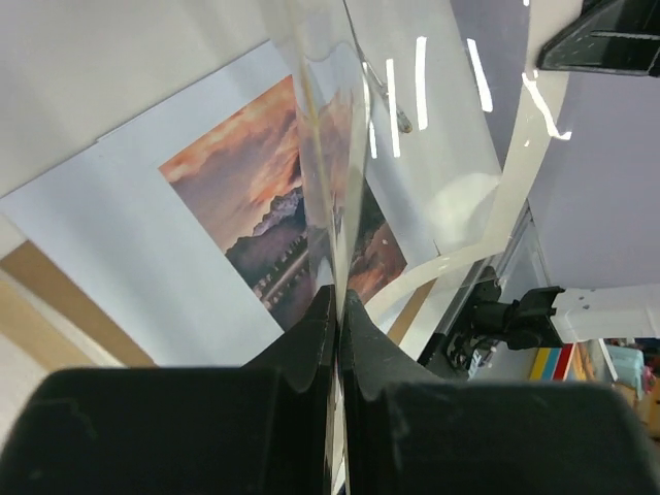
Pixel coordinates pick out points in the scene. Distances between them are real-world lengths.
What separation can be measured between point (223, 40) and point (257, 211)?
0.157 meters

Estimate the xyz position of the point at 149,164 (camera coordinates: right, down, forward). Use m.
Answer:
(-0.148, -0.067, 0.318)

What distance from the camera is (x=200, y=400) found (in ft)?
0.107

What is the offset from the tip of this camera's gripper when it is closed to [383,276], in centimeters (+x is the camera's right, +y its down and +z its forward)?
(6.1, 1.8, 37.5)

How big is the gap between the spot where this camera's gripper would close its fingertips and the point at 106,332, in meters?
0.232

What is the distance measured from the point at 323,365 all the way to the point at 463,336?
628 millimetres

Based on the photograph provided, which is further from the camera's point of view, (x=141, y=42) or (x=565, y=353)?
(x=565, y=353)

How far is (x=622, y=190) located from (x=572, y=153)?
4.18 inches

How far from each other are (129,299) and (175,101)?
16.5cm

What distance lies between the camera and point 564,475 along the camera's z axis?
0.095ft

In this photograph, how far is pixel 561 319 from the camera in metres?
0.548

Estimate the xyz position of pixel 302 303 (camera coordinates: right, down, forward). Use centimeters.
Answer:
(-3.5, 5.9, 43.1)

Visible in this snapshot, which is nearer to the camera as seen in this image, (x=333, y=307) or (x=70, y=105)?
(x=333, y=307)

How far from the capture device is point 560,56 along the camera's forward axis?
0.904ft

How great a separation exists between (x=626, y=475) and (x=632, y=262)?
92.5 centimetres

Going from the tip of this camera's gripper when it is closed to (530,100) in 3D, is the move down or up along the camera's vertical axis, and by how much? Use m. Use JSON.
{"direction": "up", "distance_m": 0.131}

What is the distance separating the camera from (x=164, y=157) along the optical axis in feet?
1.072

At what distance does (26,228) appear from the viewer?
26.4cm

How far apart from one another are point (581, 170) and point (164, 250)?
2.403 feet

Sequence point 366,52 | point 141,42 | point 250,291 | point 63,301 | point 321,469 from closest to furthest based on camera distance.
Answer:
point 321,469, point 63,301, point 141,42, point 250,291, point 366,52

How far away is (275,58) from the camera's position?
0.400m

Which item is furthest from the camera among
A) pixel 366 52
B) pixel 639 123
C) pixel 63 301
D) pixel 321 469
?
pixel 639 123

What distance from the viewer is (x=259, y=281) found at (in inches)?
15.45

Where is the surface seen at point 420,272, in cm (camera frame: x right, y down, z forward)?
(12.3, 3.5, 58.2)

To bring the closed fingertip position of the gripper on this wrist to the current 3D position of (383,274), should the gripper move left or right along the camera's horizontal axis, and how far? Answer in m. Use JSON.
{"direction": "right", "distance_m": 0.061}

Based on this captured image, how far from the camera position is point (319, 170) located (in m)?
0.445

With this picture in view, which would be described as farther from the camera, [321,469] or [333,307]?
[333,307]
